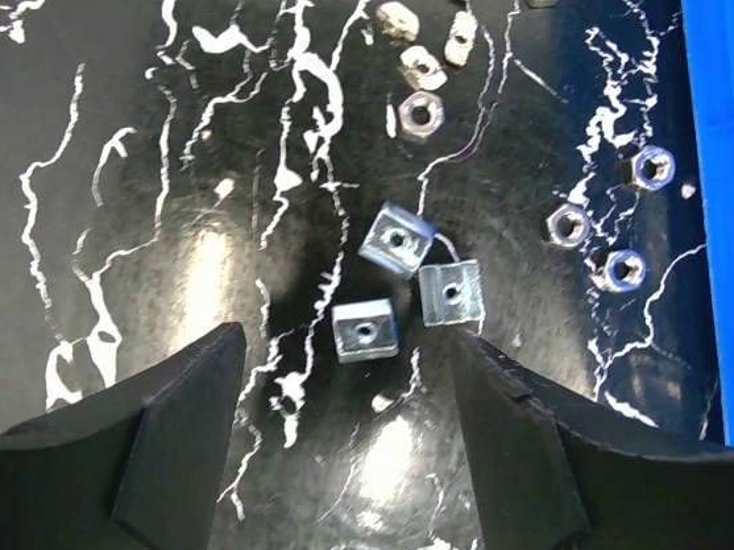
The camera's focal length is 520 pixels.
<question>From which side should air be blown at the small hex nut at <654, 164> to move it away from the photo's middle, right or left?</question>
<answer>Left.</answer>
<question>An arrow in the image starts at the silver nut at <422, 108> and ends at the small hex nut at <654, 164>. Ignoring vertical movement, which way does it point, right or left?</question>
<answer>Right.</answer>
